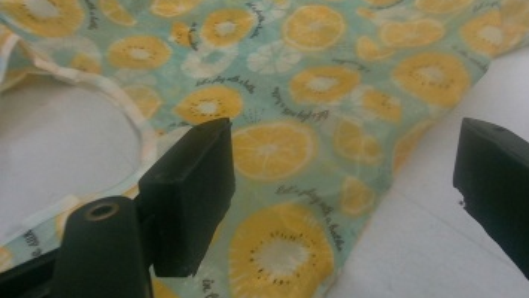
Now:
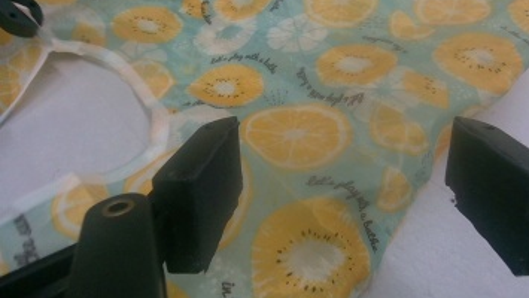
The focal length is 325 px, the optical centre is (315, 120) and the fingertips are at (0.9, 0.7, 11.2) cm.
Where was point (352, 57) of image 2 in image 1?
[321, 77]
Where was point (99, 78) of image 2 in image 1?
[93, 103]
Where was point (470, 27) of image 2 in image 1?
[425, 48]
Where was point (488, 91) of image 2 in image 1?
[437, 105]
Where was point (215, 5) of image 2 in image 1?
[201, 32]
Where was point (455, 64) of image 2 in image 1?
[409, 82]
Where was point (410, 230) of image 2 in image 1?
[374, 232]
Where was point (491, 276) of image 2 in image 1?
[444, 270]
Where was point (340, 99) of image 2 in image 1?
[309, 115]
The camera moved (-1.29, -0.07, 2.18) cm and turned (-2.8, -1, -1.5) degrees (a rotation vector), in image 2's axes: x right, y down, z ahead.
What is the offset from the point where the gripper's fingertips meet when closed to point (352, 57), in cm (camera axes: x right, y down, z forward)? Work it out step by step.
Match in image 1: (321, 77)
Lens distortion: small
Without the rotation = (321, 77) rotated by (2.8, 1, 1.5) degrees = (328, 61)
Shift in x = 328 − 352 = -24 px
Pixels from centre = 328 − 315 = 13 px
Depth = (focal length × move right − pixels from centre × move ahead) ÷ shift = (325 × (-1.29) − 13 × 2.18) ÷ (-24) = (-419.25 − 28.34) ÷ (-24) = -447.59 ÷ (-24) = 18.6 cm
Right of the camera = (x − centre x) × depth ÷ focal length = (352 − 315) × 18.6 ÷ 325 = 2.1 cm
Down from the camera = (y − centre y) × depth ÷ focal length = (57 − 120) × 18.6 ÷ 325 = -3.6 cm
Offset = (right, down, depth) − fingertips = (2.1, -3.6, 18.6) − (0.9, 0.7, 11.2) = (1.2, -4.3, 7.4) cm
Would the fingertips close on that exact spot? no
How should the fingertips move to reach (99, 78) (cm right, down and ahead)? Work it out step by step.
Match in image 1: (93, 103)
Lens distortion: small
Without the rotation = (93, 103) rotated by (2.8, 1, 1.5) degrees = (101, 82)
Shift in y = 82 − 78 = 4 px, too small to triangulate
Estimated depth ≈ 21.2 cm
Right of the camera ≈ -14.3 cm
Down from the camera ≈ -2.8 cm
Offset = (right, down, depth) − fingertips = (-14.3, -2.8, 21.2) − (0.9, 0.7, 11.2) = (-15.2, -3.5, 10.0) cm
Would the fingertips close on that exact spot? no
